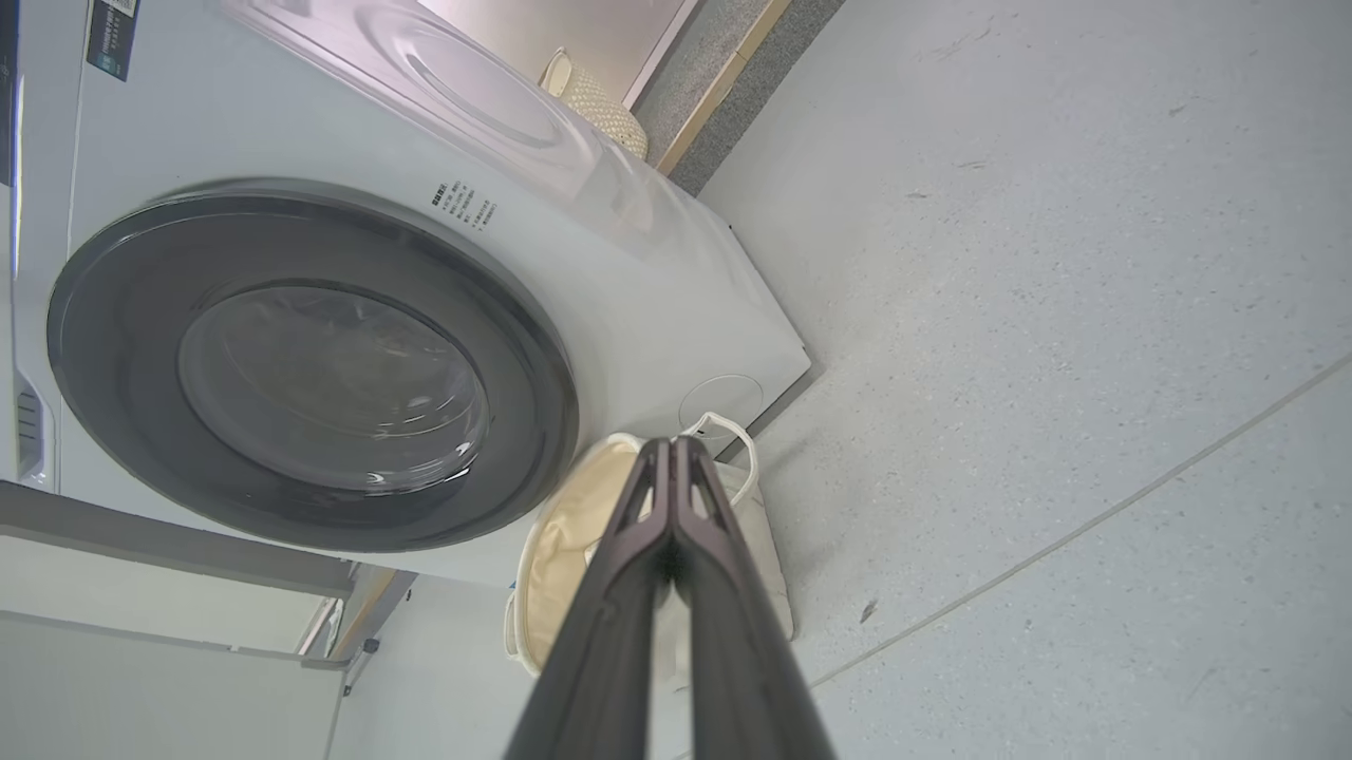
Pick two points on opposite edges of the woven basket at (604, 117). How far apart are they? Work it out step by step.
Real size ≈ 25.1 cm
Opposite edges: (548, 64), (644, 155)
Size in the image = √((644 - 548)² + (155 - 64)²) = 132 px
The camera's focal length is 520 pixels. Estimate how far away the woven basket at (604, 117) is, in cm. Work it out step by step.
Distance = focal length × real size / size in the image = 520 × 25.1 / 132 = 98.9 cm
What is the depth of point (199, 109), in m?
0.357
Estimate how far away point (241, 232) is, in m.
0.394
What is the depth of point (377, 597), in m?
1.891
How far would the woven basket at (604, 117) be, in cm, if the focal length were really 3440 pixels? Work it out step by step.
Distance = focal length × real size / size in the image = 3440 × 25.1 / 132 = 654.1 cm
